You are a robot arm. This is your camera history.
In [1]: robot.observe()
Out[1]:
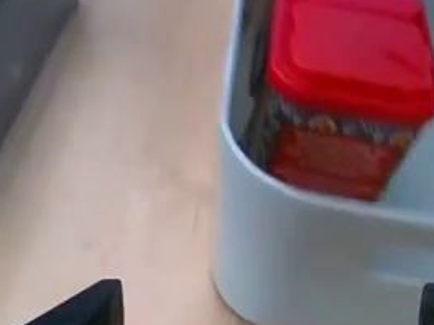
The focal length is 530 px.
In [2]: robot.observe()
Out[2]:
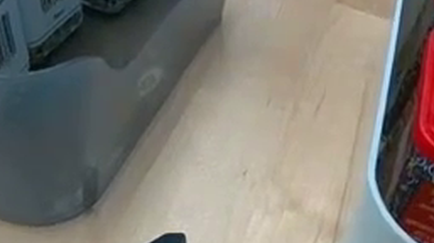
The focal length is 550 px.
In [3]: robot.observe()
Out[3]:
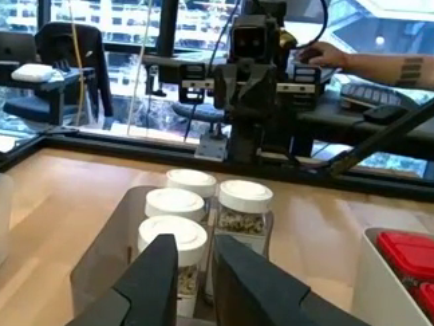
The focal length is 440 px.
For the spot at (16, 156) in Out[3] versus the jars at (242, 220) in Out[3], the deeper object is the spot at (16, 156) in Out[3].
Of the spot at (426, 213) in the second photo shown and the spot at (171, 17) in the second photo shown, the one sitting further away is the spot at (171, 17) in the second photo shown.
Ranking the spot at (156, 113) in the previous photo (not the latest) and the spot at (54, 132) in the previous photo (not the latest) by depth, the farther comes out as the spot at (156, 113) in the previous photo (not the latest).
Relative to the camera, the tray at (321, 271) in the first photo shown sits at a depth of 0.144 meters.
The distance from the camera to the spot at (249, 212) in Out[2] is 0.223 meters.
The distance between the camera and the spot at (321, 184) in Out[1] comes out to 0.158 meters.
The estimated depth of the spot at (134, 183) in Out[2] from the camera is 0.228 meters.
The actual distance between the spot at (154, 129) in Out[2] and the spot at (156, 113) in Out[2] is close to 0.009 meters.
